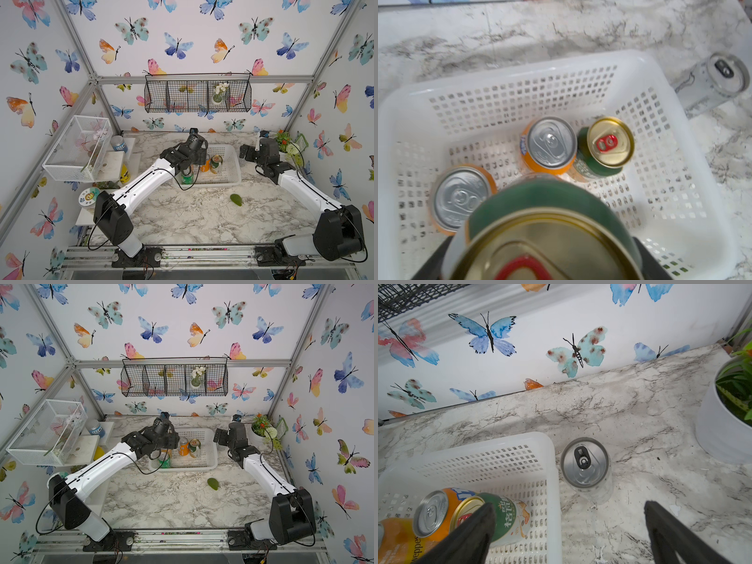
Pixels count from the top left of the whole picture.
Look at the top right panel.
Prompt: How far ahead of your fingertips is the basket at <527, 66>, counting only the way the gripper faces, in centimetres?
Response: Roughly 21.3 cm ahead of the tips.

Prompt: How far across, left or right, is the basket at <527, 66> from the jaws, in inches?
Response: 0.6 in to the left, approximately.

